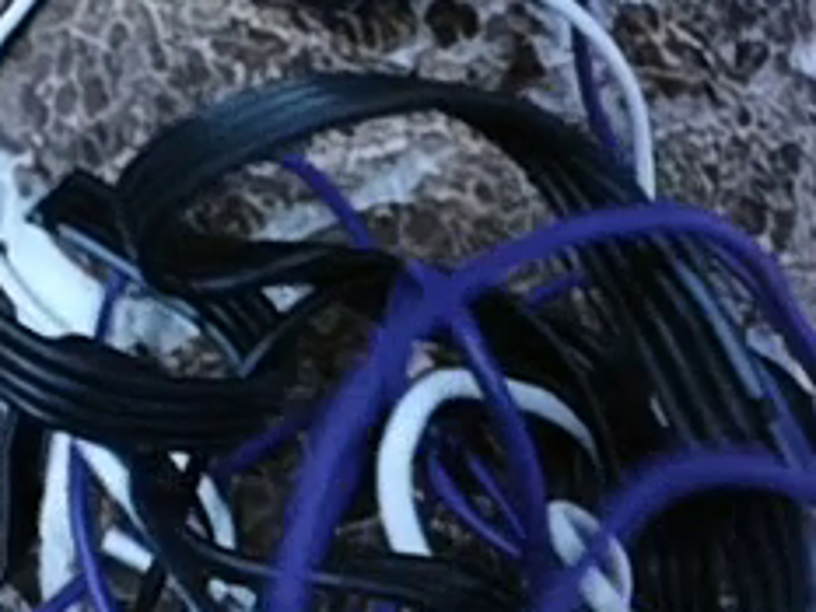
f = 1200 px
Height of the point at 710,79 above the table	0.000 m
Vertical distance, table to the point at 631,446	0.025 m
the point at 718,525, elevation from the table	0.033 m
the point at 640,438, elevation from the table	0.026 m
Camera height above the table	0.126 m
